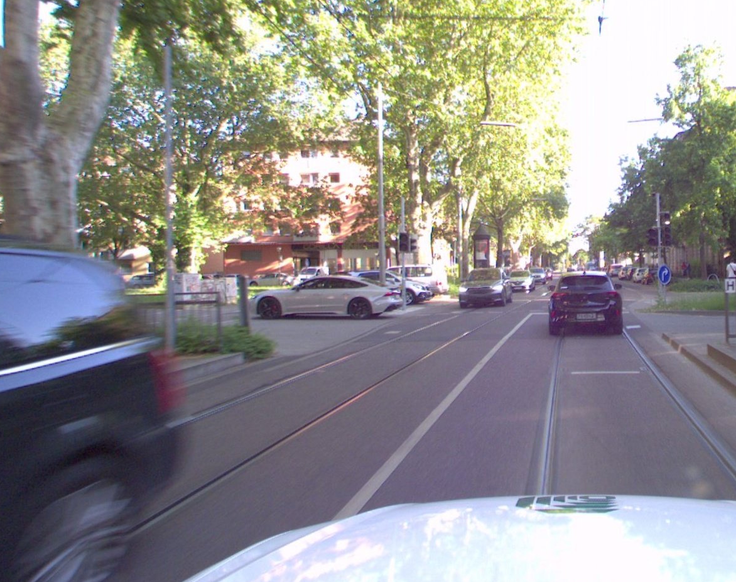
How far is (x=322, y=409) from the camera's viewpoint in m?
7.49

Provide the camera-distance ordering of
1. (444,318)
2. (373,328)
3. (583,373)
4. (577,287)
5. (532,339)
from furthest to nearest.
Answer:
(444,318)
(373,328)
(577,287)
(532,339)
(583,373)

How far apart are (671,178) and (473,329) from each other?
2339cm

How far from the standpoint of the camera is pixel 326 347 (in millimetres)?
13134

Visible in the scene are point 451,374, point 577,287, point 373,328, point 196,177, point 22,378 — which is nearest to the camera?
point 22,378

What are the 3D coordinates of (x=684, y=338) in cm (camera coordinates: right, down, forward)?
(568, 90, 1004)

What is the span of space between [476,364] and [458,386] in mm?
1768

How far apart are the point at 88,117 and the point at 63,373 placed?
9.67m

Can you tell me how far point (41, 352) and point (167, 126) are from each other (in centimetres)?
780

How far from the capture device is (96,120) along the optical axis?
39.1ft

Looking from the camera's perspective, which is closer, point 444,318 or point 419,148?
point 444,318

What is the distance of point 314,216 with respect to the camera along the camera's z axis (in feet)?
195

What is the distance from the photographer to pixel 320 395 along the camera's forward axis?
8343mm

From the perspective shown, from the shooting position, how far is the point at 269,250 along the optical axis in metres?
74.9

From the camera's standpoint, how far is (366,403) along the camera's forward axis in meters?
7.49

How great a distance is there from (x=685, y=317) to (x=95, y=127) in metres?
13.8

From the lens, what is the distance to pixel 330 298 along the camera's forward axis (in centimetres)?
2113

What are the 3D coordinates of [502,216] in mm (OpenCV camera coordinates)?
(16049, -8804, 71908)

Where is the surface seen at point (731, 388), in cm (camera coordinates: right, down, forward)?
(411, 114, 619)

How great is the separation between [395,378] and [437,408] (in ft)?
7.76

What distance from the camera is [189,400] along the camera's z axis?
4064 millimetres

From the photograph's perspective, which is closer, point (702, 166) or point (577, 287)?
point (577, 287)

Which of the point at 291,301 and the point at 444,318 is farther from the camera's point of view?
the point at 291,301
